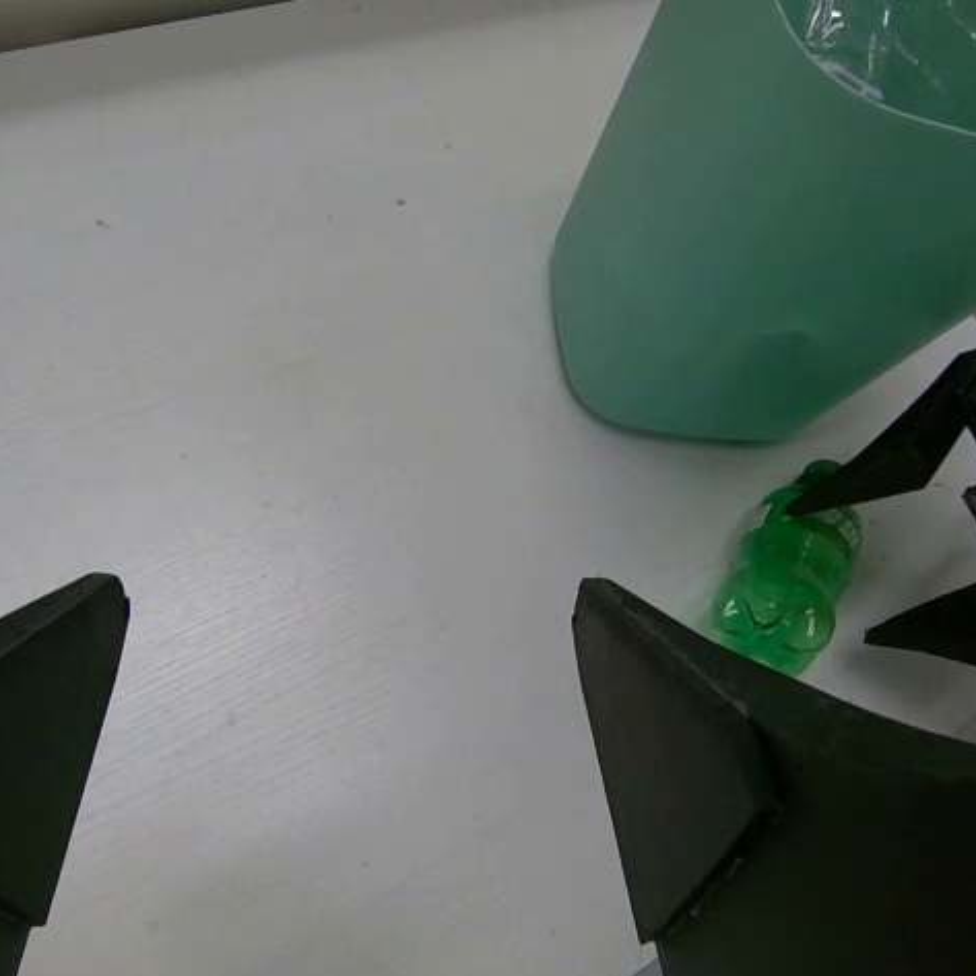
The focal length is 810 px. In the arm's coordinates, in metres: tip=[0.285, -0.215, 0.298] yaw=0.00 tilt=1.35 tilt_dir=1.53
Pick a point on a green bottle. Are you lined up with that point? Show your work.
Green bottle: at (772, 613)
Where the gripper would land, going straight down: (245, 789)
Gap right in the image ~ 0.269 m
Gap up in the image ~ 0.090 m
Image right, in the arm's axes = (cos(yaw), sin(yaw)) = (cos(0.00), sin(0.00)) = (1.000, 0.000)
Image up, in the arm's axes = (-sin(yaw), cos(yaw)) = (0.000, 1.000)
Move = gap right * image right + gap up * image up = 0.269 * (1.000, 0.000) + 0.090 * (0.000, 1.000) = (0.269, 0.090) m
New position = tip + move = (0.285, -0.215) + (0.269, 0.090) = (0.554, -0.125) m
Length of the move = sqrt(0.269**2 + 0.090**2) = 0.284 m
Lined up (within 0.02 m)? 0.284 >= 0.02, so no
